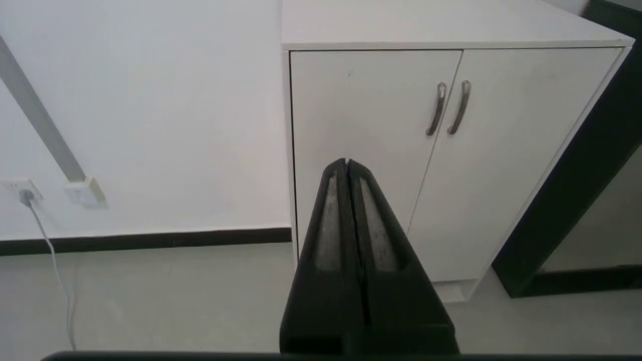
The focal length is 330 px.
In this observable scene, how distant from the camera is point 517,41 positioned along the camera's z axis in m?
0.426

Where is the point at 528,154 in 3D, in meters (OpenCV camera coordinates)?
(0.365, -0.051, 0.567)

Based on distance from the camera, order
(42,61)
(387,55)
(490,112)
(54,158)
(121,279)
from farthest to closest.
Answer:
1. (121,279)
2. (54,158)
3. (42,61)
4. (490,112)
5. (387,55)

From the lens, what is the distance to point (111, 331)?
0.861 m

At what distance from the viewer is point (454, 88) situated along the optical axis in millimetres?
467

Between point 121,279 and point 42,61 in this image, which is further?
point 121,279

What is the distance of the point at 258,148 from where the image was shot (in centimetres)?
81.8

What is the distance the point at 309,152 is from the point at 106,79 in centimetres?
48.0

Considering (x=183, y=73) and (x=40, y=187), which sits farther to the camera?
(x=40, y=187)

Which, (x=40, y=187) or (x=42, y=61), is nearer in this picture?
(x=42, y=61)

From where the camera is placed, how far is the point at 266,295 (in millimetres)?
940

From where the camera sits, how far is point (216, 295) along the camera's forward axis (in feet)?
3.062

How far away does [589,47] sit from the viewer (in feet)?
1.449

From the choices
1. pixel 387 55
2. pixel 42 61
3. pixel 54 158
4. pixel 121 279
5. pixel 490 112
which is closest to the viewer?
pixel 387 55

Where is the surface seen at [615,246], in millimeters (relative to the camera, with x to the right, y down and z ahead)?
(772, 161, 843)

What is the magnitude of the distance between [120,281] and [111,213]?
0.206 meters

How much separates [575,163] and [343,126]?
0.551 m

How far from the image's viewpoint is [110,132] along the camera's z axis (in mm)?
751

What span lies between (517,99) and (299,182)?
35.7 cm

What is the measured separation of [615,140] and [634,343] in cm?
66.7

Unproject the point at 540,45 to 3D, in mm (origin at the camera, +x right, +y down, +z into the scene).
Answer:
(295, -185, 432)

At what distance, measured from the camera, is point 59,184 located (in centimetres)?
83.9

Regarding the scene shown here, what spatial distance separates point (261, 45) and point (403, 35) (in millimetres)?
328
